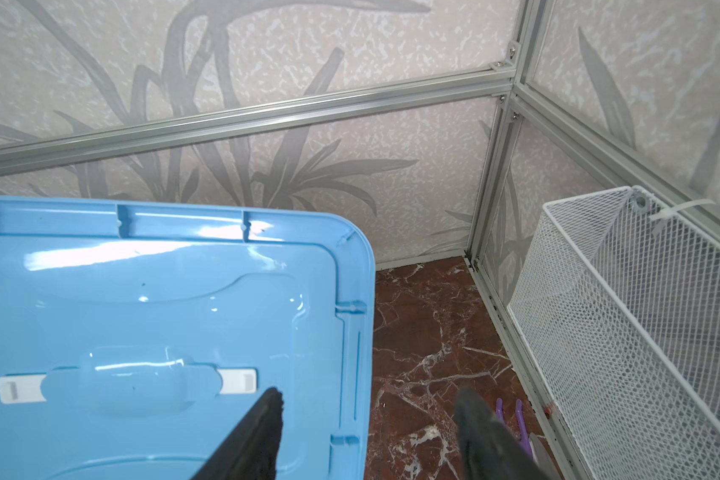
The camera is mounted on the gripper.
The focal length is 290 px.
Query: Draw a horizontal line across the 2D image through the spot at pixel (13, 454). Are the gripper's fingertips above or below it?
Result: The gripper's fingertips appear above the spot at pixel (13, 454) in the 2D image.
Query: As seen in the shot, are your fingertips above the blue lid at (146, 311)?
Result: No.
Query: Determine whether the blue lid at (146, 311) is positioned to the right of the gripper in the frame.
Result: no
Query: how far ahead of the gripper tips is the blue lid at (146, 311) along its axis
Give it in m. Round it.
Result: It's 0.07 m.
